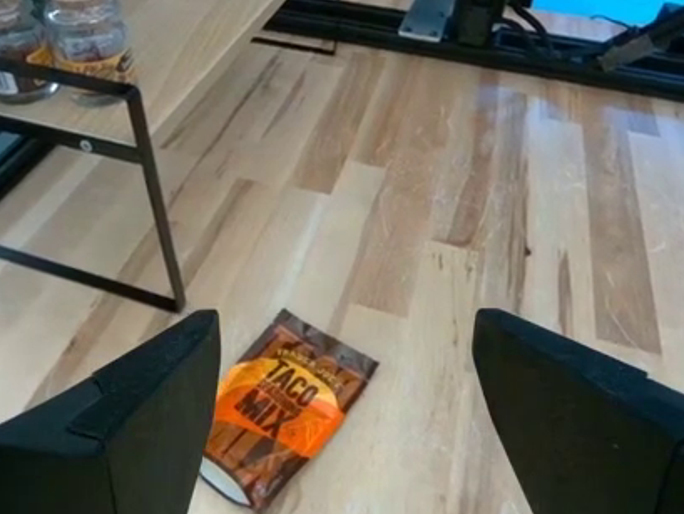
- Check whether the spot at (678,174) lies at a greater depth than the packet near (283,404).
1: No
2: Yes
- 2
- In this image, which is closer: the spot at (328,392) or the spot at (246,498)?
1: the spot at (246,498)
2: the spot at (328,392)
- 1
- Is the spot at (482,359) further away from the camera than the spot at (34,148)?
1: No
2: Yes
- 1
